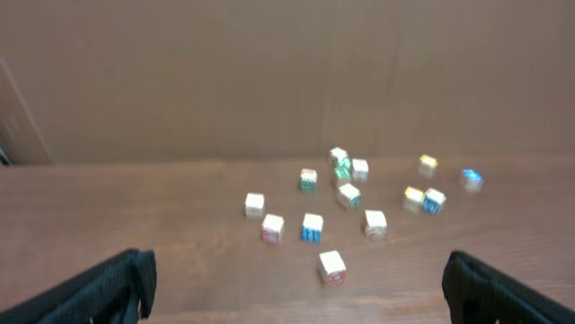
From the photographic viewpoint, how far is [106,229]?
1.659 ft

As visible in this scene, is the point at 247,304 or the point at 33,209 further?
the point at 33,209

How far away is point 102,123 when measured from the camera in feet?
2.142

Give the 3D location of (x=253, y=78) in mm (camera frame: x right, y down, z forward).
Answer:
(-74, -177, 614)

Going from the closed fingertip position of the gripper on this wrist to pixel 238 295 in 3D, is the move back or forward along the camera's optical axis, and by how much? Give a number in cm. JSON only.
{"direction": "forward", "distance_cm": 31.5}

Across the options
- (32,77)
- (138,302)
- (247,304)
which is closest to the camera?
(138,302)

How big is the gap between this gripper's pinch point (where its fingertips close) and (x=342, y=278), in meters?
0.372

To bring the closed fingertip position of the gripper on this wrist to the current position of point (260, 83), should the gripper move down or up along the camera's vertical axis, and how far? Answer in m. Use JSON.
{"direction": "up", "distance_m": 0.202}

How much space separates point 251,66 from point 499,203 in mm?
589

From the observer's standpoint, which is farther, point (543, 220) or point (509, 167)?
point (509, 167)

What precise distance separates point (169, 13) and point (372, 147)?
0.527 meters

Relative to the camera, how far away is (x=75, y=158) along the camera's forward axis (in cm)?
70.2

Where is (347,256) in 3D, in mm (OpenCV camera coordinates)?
(95, 152, 475)

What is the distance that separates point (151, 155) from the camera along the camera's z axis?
70.2 centimetres

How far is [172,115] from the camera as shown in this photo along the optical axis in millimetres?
649

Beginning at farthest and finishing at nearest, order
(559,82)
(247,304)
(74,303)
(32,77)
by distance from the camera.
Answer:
(559,82)
(32,77)
(247,304)
(74,303)

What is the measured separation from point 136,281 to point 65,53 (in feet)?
2.210

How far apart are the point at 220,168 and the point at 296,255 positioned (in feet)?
0.984

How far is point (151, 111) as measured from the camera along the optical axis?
0.641m

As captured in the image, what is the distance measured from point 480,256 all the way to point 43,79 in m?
0.894

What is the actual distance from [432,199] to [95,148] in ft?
2.468

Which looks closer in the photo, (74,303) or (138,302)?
(74,303)

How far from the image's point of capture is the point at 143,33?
556 mm

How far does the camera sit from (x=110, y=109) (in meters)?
0.635

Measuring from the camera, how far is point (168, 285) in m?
0.419

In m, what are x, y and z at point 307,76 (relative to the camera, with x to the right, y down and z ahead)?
(0.039, -0.182, 0.619)

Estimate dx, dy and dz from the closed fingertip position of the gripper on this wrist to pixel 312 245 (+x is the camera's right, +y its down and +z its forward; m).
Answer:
(0.040, 0.105, 0.398)
